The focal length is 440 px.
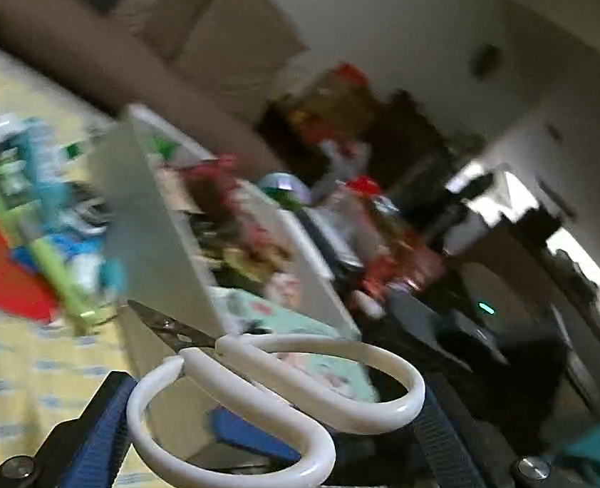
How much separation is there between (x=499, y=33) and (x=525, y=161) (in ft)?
4.493

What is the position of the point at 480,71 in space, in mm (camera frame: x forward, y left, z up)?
(3085, -1432, 1361)

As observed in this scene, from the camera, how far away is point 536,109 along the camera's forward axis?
3.504 meters

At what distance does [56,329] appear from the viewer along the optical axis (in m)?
0.289

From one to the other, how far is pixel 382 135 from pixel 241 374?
112.20 inches

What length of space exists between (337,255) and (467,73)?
2.917 m

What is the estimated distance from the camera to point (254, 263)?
1.743 ft

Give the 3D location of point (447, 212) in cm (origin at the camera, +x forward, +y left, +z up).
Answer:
(339.6, -118.1, 26.1)

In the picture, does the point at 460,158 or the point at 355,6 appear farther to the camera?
the point at 460,158

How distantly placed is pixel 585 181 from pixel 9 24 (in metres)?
4.262

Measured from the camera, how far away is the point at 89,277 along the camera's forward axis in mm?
339

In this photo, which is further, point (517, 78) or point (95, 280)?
point (517, 78)

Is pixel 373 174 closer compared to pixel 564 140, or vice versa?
pixel 373 174

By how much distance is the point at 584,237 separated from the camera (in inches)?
140.55

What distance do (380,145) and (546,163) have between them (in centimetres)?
198.9

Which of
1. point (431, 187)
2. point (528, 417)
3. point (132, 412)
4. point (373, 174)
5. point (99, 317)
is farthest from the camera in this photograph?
point (431, 187)

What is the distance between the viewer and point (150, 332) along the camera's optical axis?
329mm

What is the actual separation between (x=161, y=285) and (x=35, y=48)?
89.7 centimetres

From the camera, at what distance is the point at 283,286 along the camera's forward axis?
1.847 feet

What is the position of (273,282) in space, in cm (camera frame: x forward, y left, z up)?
(54.9, 3.3, -4.7)

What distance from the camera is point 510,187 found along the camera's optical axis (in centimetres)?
372.6

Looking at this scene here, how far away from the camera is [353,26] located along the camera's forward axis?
229.8cm

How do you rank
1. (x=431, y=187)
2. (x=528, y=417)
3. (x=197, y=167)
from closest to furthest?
1. (x=528, y=417)
2. (x=197, y=167)
3. (x=431, y=187)
